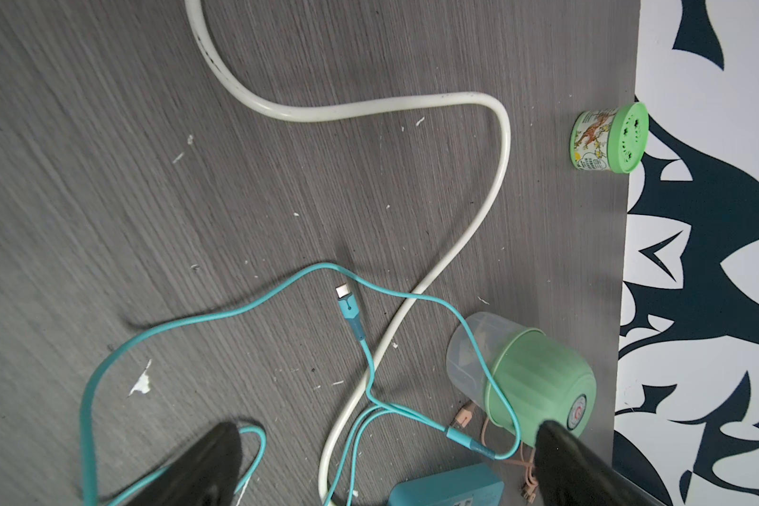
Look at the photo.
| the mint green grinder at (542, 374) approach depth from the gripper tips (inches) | 4.6 |
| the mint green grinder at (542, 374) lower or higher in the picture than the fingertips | higher |
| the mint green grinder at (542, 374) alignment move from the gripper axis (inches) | 4.8 to the right, 3.7 down |
